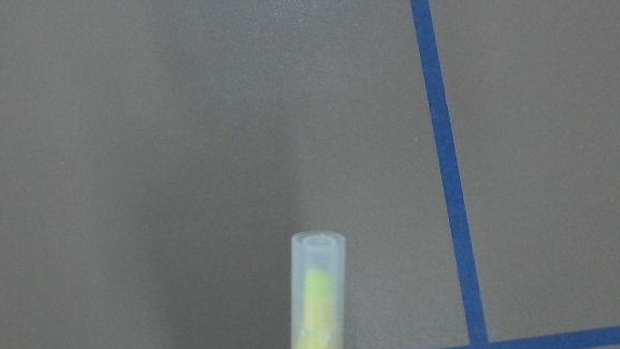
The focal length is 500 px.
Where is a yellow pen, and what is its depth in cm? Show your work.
Pixel: (318, 263)
Endpoints: (291, 309), (343, 309)
Span in pixels = 343 - 291 = 52 px
Real span ≈ 1.6 cm
Distance = focal length × real span / span in pixels = 500 × 1.6 / 52 = 15.4 cm
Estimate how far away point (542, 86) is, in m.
0.278
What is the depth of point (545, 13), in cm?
27.8
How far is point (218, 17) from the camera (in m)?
0.298
